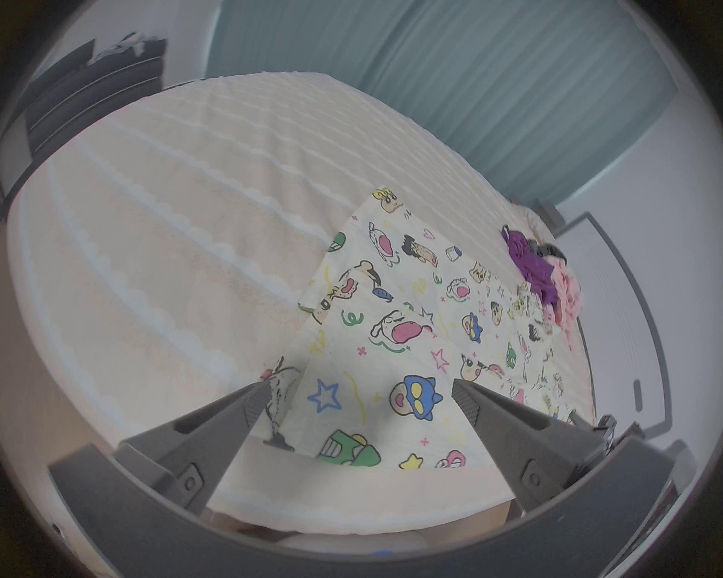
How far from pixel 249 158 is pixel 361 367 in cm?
28.6

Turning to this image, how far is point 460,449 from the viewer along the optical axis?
0.490 ft

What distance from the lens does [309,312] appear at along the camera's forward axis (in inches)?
6.33

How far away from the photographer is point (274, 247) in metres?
0.175

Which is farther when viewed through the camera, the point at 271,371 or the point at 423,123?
the point at 423,123

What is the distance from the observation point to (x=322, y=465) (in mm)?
107

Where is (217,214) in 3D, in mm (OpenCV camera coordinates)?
(-141, -74, 160)

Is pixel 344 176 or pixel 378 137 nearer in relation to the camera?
pixel 344 176

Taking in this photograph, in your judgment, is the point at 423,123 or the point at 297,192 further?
the point at 423,123

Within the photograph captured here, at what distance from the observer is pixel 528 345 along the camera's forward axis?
1.052 feet

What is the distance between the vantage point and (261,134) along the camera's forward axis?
246 millimetres

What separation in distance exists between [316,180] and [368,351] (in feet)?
0.760

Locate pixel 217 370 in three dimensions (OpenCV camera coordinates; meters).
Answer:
(-0.098, 0.055, 0.109)

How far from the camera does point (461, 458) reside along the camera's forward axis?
146mm

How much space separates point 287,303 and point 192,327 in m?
0.076

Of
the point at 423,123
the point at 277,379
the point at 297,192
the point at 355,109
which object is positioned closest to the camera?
the point at 277,379

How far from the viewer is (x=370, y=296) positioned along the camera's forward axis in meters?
0.183

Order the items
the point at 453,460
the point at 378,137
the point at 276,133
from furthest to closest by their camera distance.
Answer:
the point at 378,137 > the point at 276,133 > the point at 453,460

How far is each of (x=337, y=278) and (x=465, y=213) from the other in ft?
1.438

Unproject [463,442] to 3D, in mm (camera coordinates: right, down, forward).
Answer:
(106, 157, 154)

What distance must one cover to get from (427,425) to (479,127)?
1.641 metres

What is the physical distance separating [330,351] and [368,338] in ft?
0.116

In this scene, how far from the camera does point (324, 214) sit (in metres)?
0.223
